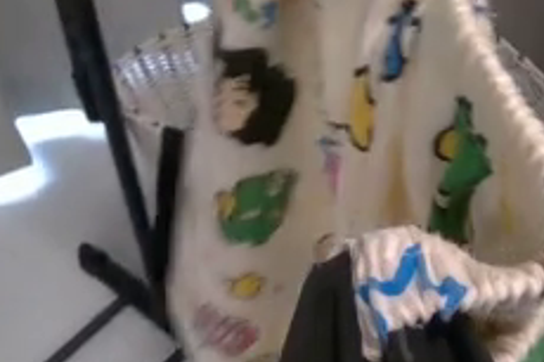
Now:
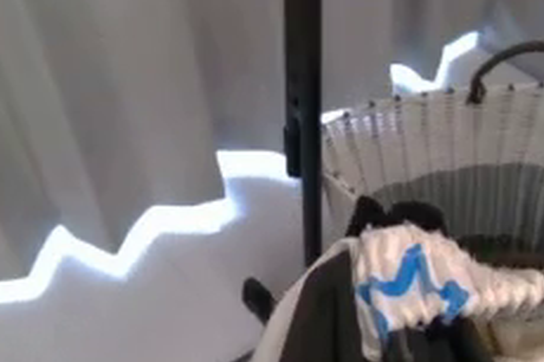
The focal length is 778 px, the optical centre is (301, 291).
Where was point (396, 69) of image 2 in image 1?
[188, 8]
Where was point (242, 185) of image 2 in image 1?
[50, 148]
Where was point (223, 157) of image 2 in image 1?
[23, 123]
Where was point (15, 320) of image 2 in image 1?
out of view
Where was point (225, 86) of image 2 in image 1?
[10, 46]
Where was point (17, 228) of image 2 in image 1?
out of view
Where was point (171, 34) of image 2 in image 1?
out of view
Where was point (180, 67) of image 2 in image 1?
out of view
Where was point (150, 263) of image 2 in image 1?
out of view
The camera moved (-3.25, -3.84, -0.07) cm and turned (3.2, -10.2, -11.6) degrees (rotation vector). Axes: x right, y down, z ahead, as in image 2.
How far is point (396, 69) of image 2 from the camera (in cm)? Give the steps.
Same point in image 1: (188, 8)
Lens distortion: small
Corrected for the turn = (188, 8) rotated by (-3.2, 10.2, 11.6) degrees = (381, 54)
Parallax in x = 381 - 396 = -15 px
Pixels from centre = 381 - 301 = 80 px
Depth = (focal length · move right - pixels from centre · move ahead) / parallax = (778 · (-3.25) - 80 · (-0.07)) / (-15) = (-2528.5 - (-5.6)) / (-15) = -2522.9 / (-15) = 168.2 cm
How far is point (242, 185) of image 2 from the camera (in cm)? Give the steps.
Same point in image 1: (50, 148)
Lens distortion: small
Corrected for the turn = (50, 148) rotated by (-3.2, 10.2, 11.6) degrees = (224, 165)
Parallax in y = 165 - 185 = -20 px
Pixels from centre = 165 - 291 = -126 px
Depth = (focal length · move down - pixels from centre · move ahead) / parallax = (778 · (-3.84) - (-126) · (-0.07)) / (-20) = (-2987.52 - 8.82) / (-20) = -2996.34 / (-20) = 149.8 cm
